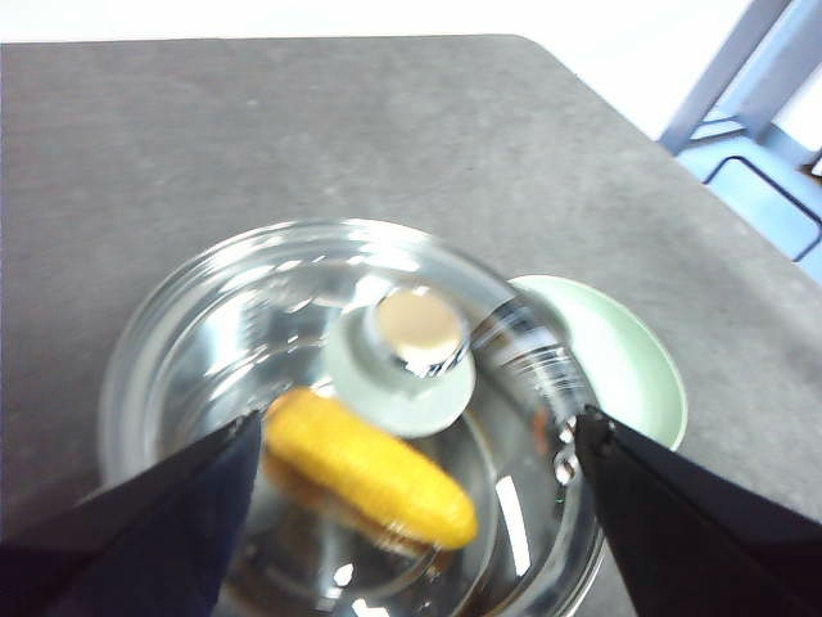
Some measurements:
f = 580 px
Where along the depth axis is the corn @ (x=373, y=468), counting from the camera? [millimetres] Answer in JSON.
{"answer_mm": 237}

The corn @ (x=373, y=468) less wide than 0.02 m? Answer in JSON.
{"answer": false}

